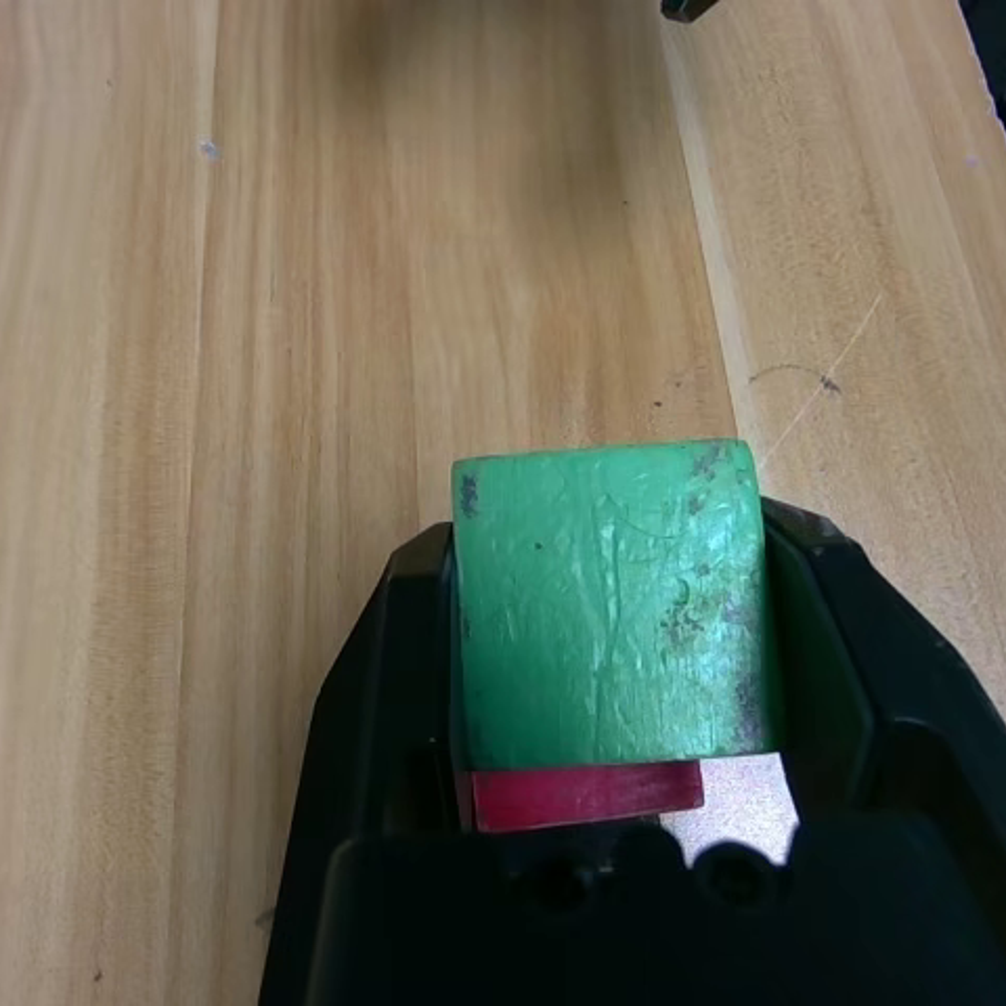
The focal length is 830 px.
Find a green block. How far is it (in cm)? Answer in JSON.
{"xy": [610, 560], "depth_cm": 10.6}
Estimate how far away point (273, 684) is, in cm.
18.8
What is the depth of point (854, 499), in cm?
19.7
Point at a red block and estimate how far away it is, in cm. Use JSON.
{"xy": [514, 801], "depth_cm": 11.8}
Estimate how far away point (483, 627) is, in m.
0.106
